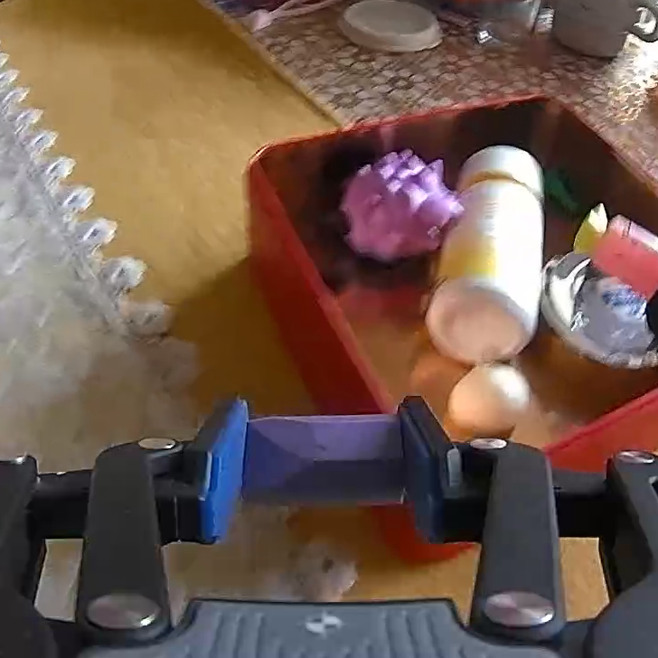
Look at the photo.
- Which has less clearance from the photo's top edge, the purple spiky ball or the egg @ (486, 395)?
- the purple spiky ball
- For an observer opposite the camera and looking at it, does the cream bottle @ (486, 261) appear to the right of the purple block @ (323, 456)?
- no
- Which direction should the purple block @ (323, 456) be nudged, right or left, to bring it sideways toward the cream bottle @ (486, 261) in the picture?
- right
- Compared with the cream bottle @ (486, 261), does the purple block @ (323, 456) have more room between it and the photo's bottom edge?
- no
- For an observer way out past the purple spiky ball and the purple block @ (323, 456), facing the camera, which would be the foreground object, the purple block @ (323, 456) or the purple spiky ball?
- the purple spiky ball
